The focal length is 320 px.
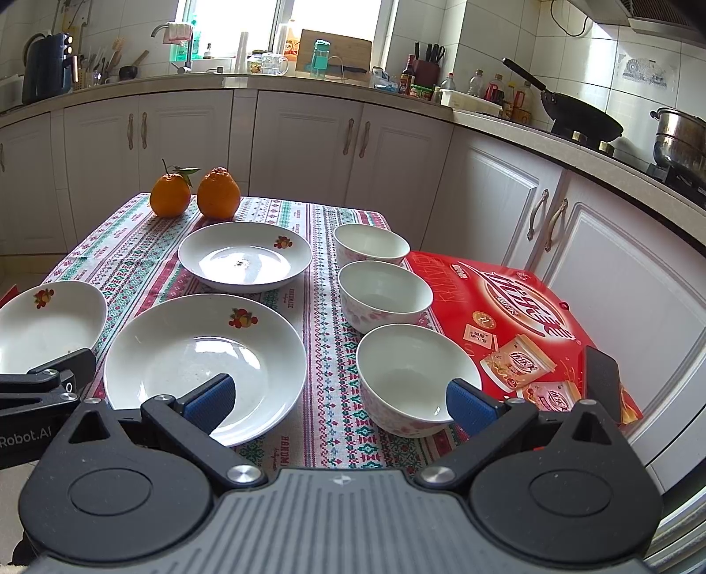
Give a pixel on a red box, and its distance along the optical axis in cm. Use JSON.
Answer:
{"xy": [524, 322], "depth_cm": 47.9}

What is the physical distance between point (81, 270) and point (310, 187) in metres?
0.972

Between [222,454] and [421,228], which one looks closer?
[222,454]

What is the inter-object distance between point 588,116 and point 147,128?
1504 millimetres

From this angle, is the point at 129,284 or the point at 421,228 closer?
the point at 129,284

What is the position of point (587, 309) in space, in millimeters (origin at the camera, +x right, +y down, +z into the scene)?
(547, 15, 584)

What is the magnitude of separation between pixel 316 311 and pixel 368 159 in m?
0.973

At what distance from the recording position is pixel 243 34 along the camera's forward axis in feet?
3.593

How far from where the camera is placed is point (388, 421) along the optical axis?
0.786 feet

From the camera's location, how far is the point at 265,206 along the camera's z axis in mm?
642

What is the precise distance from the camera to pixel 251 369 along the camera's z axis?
0.970 feet

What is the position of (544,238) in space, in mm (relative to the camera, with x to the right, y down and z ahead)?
(518, -166, 714)

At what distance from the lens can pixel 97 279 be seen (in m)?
0.362

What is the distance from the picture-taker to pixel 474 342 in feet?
1.368

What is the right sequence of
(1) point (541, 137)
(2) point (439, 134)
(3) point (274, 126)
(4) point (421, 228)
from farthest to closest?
1. (4) point (421, 228)
2. (2) point (439, 134)
3. (3) point (274, 126)
4. (1) point (541, 137)

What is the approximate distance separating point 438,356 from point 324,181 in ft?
3.469

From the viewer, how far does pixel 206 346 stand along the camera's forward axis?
307 mm

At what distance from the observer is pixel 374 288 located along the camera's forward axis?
0.410 metres
